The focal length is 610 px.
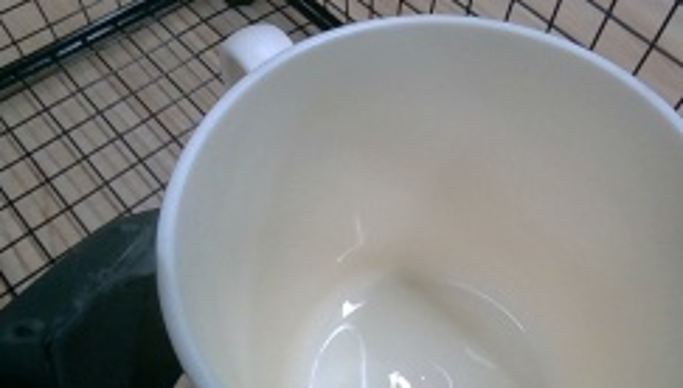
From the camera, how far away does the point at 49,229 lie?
0.195 metres

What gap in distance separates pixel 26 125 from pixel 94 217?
47 mm

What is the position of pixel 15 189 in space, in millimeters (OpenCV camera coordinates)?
(-103, -1, 203)

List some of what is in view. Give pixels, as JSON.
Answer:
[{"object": "mug", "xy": [456, 271]}]

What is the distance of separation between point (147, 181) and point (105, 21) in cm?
7.1

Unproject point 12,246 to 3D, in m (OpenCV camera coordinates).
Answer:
(-0.099, 0.016, 0.192)

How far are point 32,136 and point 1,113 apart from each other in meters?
0.016

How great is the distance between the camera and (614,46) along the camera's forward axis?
0.792 feet

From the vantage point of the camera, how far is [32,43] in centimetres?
23.8

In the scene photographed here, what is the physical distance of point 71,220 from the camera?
0.197 metres

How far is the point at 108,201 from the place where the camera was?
20.1 cm

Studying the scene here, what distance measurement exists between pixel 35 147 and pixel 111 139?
0.024 metres

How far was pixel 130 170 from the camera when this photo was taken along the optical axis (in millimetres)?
207

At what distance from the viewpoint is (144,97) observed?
0.733ft

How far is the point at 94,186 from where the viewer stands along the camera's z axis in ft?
0.669
